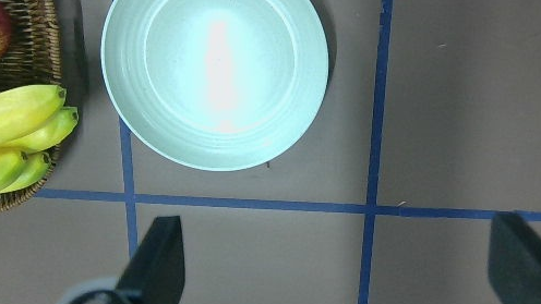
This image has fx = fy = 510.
With respect to the gripper tips, the lateral displacement of the plate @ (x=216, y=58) is 0.092 m to the left.
Depth-wise, along the approach, the plate lies in front of the fingers by 0.306 m.
In gripper coordinates, the vertical delta from the gripper's pointing axis to the plate is 0.014 m up.
